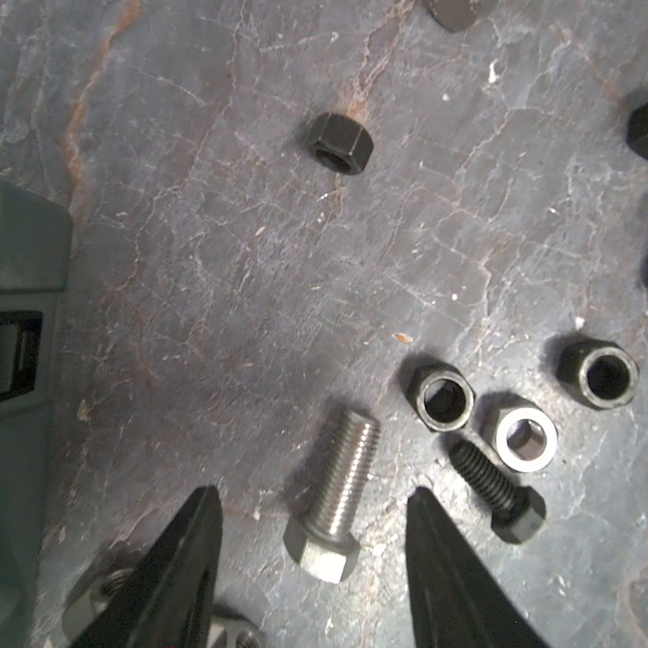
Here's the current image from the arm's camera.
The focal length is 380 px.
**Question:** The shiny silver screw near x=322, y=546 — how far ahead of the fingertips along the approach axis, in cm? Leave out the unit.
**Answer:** 1.6

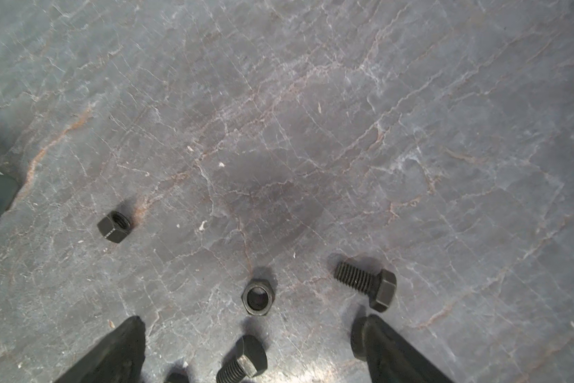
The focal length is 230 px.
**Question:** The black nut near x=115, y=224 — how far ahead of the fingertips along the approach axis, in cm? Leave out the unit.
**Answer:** 8.4

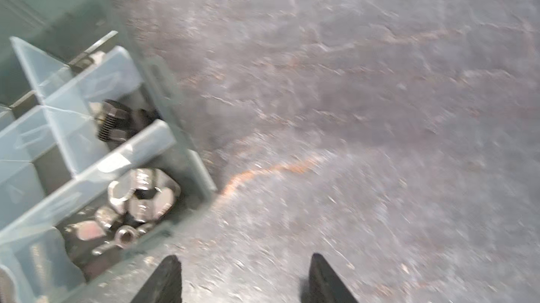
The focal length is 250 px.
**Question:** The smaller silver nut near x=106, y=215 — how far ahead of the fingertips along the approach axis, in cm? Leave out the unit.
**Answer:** 9.9

